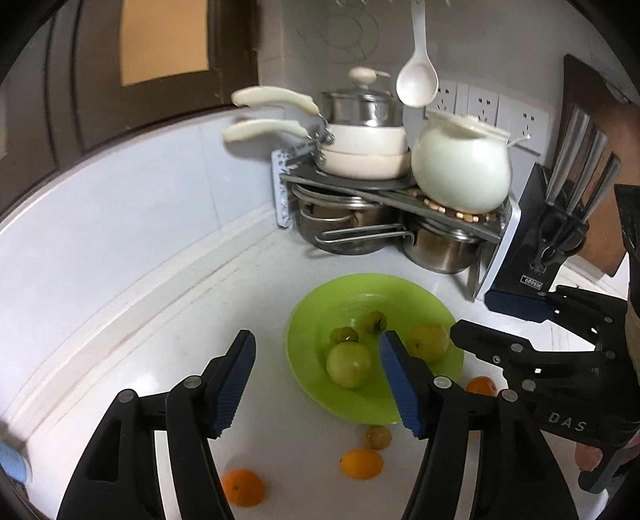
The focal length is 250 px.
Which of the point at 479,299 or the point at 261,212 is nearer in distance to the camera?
the point at 479,299

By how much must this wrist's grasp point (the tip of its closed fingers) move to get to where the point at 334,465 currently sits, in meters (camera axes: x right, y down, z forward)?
(0.017, 0.151, 0.053)

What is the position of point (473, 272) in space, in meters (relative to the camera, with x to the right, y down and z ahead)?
(0.292, 0.001, 0.396)

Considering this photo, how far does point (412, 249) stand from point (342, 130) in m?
0.229

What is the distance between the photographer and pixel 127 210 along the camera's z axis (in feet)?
0.806

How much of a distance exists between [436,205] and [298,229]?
288 millimetres

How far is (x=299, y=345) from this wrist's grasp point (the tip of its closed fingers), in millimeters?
155

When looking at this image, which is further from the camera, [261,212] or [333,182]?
[261,212]

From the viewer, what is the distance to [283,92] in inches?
10.90

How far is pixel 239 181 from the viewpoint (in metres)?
0.391

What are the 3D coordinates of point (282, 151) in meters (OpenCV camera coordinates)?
(-0.061, -0.211, 0.392)

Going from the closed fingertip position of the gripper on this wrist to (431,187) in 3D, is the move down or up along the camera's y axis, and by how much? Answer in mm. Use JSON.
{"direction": "up", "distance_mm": 147}

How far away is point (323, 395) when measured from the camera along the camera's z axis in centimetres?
22.7

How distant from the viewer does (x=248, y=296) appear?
360mm

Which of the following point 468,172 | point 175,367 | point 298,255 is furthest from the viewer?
point 298,255

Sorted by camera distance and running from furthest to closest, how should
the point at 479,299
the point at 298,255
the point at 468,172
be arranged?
1. the point at 298,255
2. the point at 479,299
3. the point at 468,172

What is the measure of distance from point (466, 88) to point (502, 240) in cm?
31.1

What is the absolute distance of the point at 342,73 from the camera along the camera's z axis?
35.6 centimetres

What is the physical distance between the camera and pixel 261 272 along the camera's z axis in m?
0.403

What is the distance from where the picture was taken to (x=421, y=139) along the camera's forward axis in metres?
0.277

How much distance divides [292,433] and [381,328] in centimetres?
16.6

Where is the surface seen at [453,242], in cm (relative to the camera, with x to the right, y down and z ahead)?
(21.5, -4.7, 34.6)

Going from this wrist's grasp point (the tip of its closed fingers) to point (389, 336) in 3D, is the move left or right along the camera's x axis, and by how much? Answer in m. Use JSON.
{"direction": "right", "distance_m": 0.034}

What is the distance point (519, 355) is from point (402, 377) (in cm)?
6.8

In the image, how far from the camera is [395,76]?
315 millimetres

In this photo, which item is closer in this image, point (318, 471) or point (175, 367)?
point (318, 471)

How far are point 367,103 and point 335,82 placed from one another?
0.144 metres
